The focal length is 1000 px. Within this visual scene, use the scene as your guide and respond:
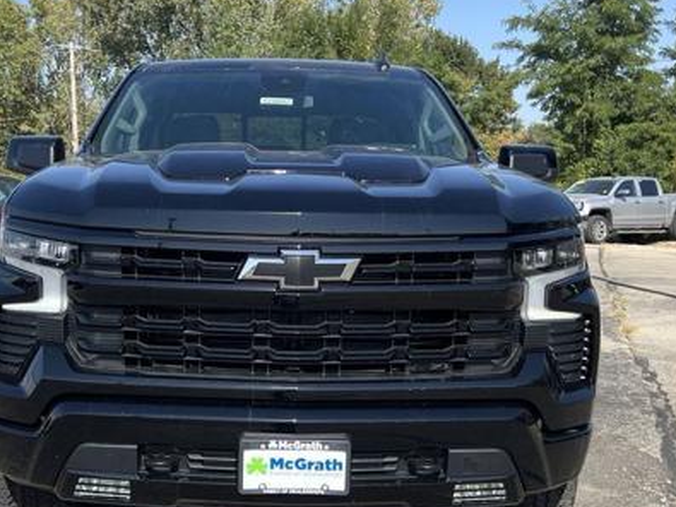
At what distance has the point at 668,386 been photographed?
7.68 metres

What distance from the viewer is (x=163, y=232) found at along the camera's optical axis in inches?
120

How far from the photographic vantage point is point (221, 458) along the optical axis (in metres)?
3.07

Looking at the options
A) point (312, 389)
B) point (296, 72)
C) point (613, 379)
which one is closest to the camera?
point (312, 389)

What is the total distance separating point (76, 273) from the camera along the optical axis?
309 centimetres

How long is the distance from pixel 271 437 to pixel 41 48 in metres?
56.3

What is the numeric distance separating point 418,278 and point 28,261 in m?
1.25

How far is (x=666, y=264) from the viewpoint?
21.1 m

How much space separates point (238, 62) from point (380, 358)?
2.49 m

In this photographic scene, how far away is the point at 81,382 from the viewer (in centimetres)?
304

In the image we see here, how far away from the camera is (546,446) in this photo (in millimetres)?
3278

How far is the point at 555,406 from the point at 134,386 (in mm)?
1351

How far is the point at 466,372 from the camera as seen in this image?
125 inches

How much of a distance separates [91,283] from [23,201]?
467 mm

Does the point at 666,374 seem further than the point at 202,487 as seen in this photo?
Yes

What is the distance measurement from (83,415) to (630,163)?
3338 cm

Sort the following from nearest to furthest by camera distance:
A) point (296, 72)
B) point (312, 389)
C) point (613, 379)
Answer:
point (312, 389) → point (296, 72) → point (613, 379)

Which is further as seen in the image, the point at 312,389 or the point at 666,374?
the point at 666,374

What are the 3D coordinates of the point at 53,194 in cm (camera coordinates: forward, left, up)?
(328, 94, 20)

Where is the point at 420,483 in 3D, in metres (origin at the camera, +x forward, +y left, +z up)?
(3.13, -0.26, -0.72)

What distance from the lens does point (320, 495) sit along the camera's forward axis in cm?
309

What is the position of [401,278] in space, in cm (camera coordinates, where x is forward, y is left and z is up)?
(312, -20, -8)
